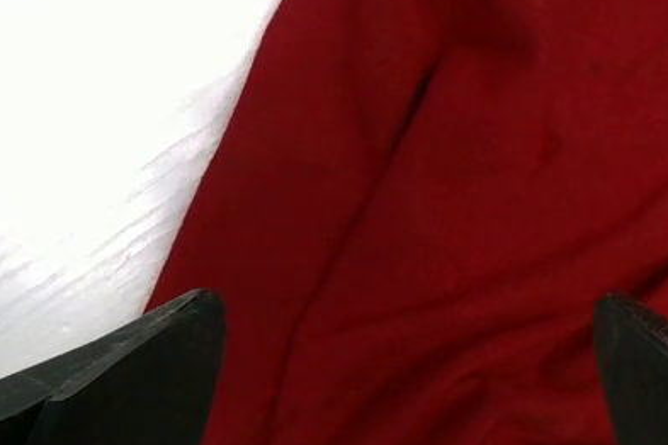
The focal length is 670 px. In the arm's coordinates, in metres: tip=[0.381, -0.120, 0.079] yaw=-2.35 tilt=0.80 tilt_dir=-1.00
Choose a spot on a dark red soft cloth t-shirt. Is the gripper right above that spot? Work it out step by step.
Dark red soft cloth t-shirt: pixel (583, 56)
Where the gripper would land: (373, 259)
Error right in the picture ≈ 0.070 m
Error up in the picture ≈ 0.065 m
Picture right, in the arm's axes = (cos(yaw), sin(yaw)) = (cos(-2.35), sin(-2.35)) = (-0.703, -0.711)
Picture up, in the arm's axes = (-sin(yaw), cos(yaw)) = (0.711, -0.703)
Move = error right × picture right + error up × picture up = 0.070 × (-0.703, -0.711) + 0.065 × (0.711, -0.703) = (-0.003, -0.095) m
New position = tip + move = (0.381, -0.120) + (-0.003, -0.095) = (0.378, -0.215) m
Distance to move = √((-0.003)² + (-0.095)²) = 0.095 m
Lined up (within 0.02 m)? 0.095 ≥ 0.02, so no
